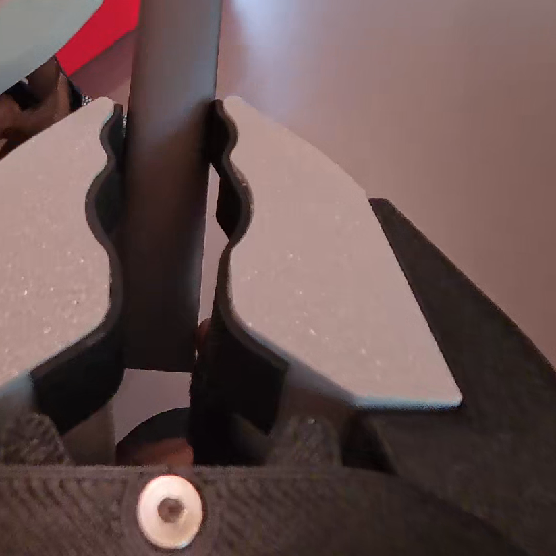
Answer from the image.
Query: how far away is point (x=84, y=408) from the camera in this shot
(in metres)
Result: Approximately 0.077 metres
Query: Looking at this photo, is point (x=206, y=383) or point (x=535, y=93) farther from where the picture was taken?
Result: Point (x=535, y=93)
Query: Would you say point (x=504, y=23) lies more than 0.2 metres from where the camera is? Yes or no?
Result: Yes
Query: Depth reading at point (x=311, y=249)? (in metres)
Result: Approximately 0.088 metres
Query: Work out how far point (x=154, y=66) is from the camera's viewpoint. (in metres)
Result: Approximately 0.120 metres
